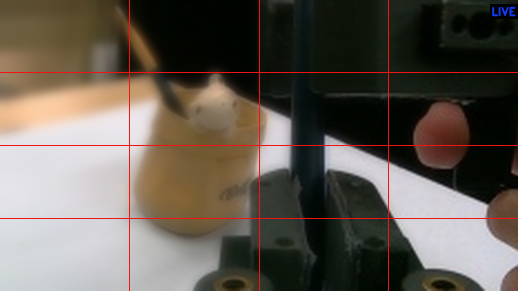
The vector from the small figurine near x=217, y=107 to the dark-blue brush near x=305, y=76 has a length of 18 centimeters.
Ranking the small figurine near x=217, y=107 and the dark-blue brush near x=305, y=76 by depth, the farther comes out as the small figurine.
